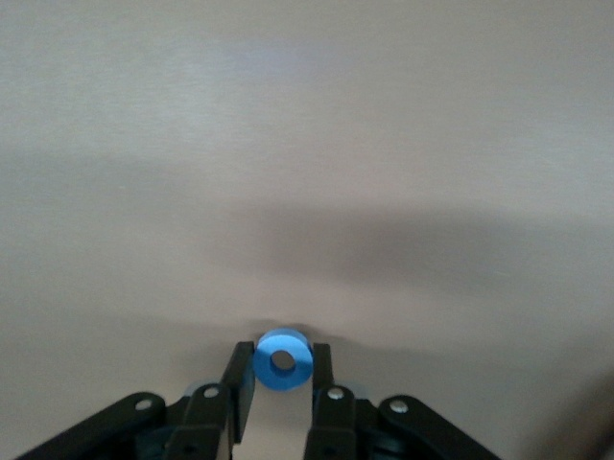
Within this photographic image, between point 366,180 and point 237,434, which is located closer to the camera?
point 237,434

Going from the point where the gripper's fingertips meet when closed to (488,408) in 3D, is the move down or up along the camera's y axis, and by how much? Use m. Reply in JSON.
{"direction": "down", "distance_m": 0.024}

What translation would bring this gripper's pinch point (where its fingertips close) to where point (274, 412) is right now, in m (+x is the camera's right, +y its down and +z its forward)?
(-0.006, 0.028, 0.014)

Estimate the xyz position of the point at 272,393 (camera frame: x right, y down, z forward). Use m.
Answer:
(-0.017, 0.077, 0.176)

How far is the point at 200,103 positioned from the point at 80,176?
2.48 inches

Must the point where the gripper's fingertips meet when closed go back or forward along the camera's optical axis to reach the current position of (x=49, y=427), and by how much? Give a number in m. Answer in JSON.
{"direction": "forward", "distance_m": 0.020}

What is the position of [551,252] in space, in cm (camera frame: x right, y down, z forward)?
(10.7, 0.9, 16.2)

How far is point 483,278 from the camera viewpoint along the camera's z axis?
6.49 inches

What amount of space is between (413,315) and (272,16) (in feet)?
0.464

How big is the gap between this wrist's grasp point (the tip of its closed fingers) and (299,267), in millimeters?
44

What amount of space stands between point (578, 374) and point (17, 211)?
0.268 meters

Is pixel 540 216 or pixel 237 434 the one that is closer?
pixel 237 434

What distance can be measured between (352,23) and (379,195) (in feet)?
0.234

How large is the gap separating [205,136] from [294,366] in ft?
0.340

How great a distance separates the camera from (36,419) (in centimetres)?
18.3

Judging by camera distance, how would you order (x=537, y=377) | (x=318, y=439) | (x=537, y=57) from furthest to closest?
(x=537, y=377), (x=537, y=57), (x=318, y=439)

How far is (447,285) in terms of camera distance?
0.166m

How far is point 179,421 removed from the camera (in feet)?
0.366

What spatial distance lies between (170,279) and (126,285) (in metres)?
0.021

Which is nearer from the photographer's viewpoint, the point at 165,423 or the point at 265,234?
the point at 165,423

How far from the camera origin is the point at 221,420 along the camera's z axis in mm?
105

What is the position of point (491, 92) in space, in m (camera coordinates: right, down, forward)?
(0.075, -0.058, 0.152)

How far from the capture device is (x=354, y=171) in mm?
159

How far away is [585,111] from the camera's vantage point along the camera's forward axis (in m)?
0.153

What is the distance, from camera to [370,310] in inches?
6.64

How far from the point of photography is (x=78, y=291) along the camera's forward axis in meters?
0.171

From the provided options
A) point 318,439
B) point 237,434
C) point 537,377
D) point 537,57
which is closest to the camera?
point 318,439
